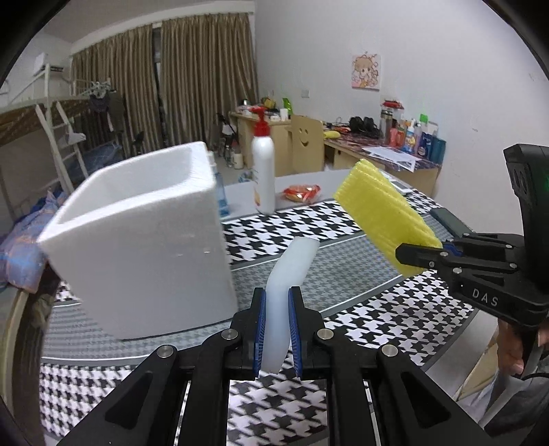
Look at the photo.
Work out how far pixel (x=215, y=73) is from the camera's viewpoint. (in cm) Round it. 265 centimeters
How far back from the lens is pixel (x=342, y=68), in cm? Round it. 130 centimeters
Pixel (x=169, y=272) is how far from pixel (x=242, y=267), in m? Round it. 0.15 meters
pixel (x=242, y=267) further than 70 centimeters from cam no
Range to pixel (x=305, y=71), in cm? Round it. 175 centimeters
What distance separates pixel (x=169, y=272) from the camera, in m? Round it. 0.16 meters
